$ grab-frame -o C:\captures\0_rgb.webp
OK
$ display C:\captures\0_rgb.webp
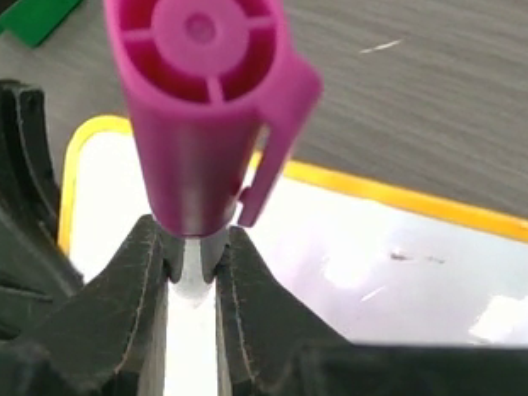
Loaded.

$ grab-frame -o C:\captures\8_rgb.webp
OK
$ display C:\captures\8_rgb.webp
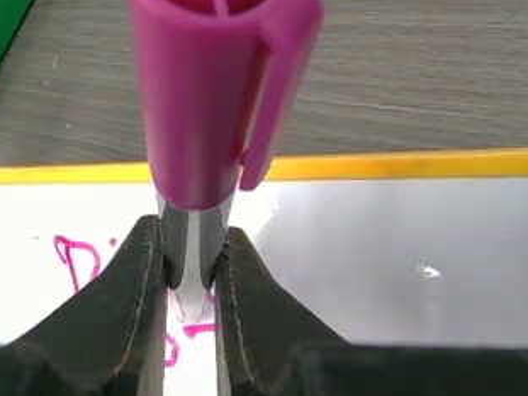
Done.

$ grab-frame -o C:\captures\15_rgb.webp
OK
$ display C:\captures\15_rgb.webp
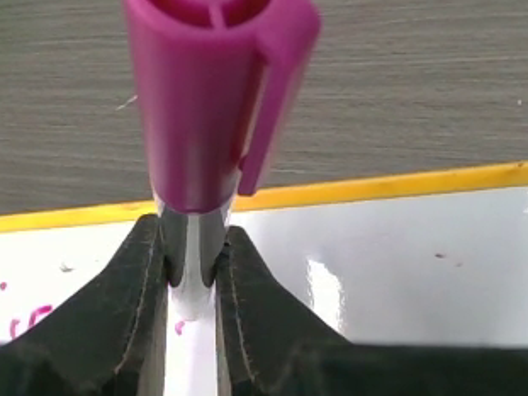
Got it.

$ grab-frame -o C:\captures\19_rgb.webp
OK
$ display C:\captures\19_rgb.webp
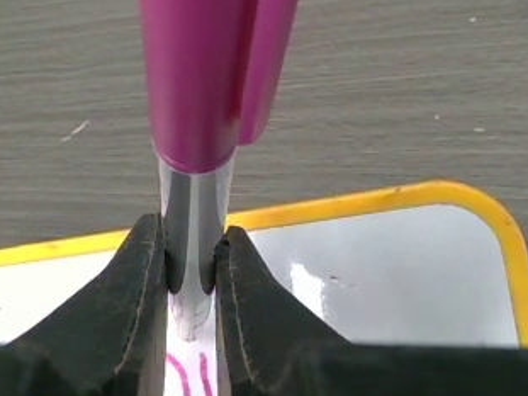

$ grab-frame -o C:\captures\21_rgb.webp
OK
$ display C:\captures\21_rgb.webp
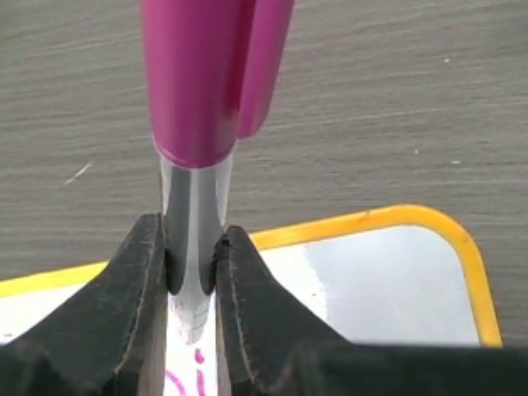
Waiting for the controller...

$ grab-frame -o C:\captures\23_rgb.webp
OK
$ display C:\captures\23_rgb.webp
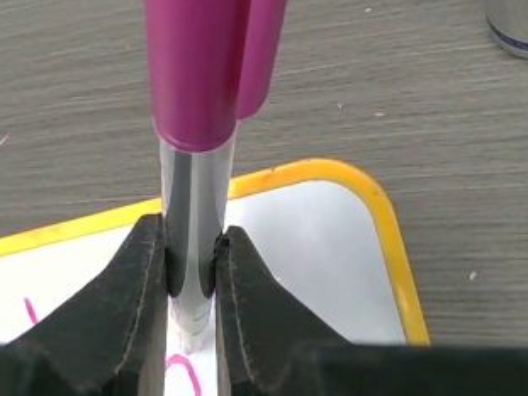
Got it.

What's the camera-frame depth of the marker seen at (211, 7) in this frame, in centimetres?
roughly 6.7 cm
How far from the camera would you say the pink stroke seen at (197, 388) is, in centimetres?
roughly 20.1 cm
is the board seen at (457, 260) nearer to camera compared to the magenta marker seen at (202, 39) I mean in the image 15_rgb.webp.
no
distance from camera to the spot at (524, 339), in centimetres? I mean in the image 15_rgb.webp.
roughly 17.4 cm
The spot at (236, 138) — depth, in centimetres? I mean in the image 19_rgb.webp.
roughly 8.1 cm
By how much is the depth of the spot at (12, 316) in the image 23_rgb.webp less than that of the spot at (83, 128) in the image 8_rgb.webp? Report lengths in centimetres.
24.1 cm
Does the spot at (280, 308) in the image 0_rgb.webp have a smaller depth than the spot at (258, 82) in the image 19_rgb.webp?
no
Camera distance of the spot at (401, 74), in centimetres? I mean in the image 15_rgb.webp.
roughly 35.7 cm
